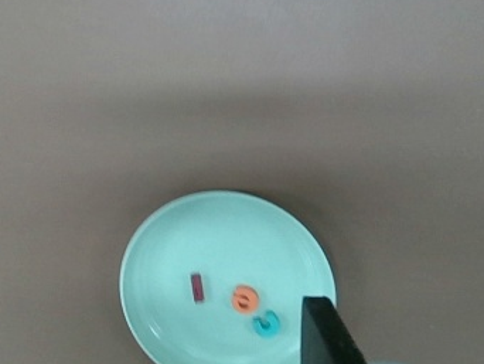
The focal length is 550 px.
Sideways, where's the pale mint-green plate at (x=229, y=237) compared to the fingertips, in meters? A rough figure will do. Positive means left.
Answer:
-0.06
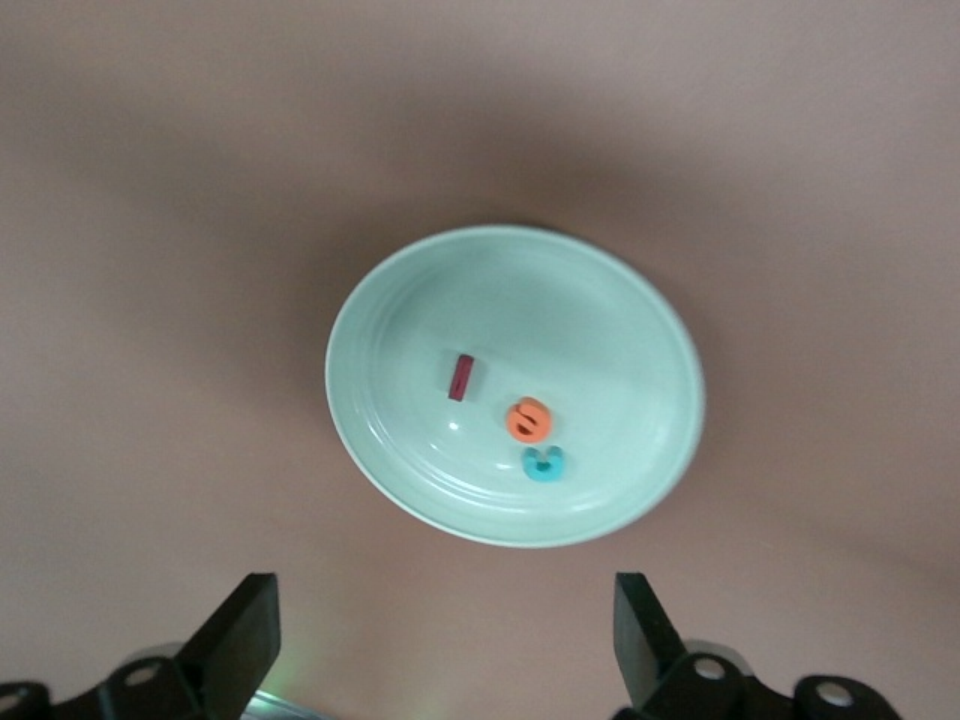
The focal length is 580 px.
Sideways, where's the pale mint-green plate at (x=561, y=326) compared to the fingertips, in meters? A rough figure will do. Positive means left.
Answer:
-0.05
